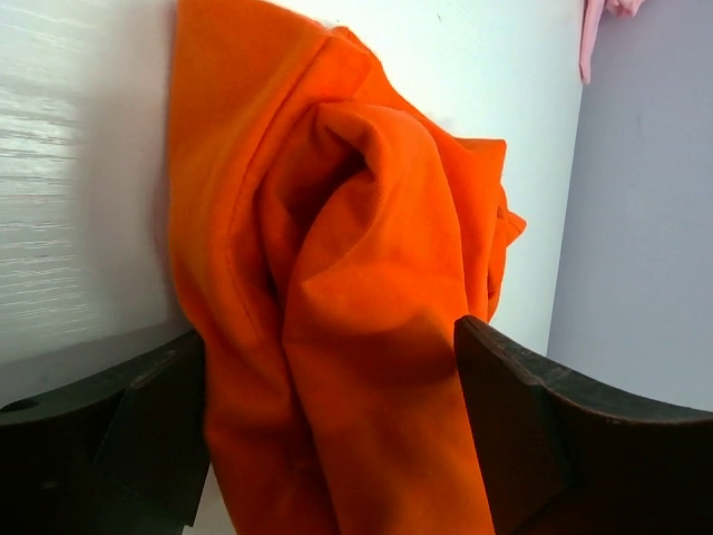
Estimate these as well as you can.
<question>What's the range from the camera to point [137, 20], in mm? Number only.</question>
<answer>110</answer>
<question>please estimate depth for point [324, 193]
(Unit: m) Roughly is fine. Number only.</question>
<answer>0.12</answer>
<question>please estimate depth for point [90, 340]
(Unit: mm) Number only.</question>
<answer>113</answer>
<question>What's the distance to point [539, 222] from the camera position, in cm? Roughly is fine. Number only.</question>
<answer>50</answer>
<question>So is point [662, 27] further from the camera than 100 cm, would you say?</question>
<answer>nope</answer>
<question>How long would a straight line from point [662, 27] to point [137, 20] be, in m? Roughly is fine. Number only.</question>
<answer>0.72</answer>
